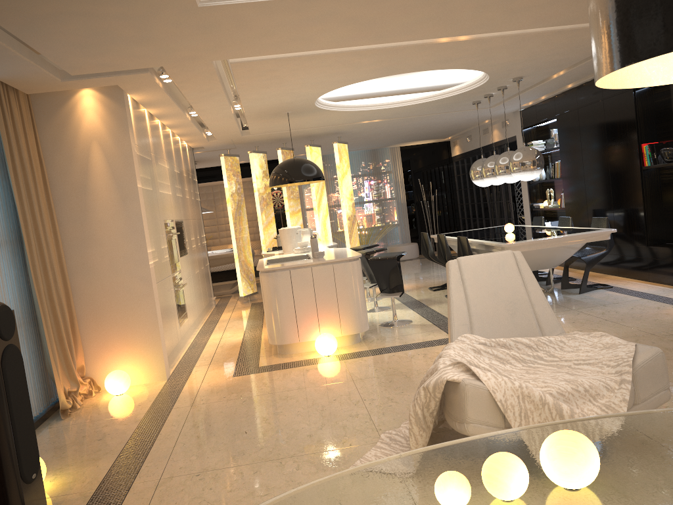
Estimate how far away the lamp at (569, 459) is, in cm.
149.0
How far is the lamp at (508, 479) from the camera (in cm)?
147.5
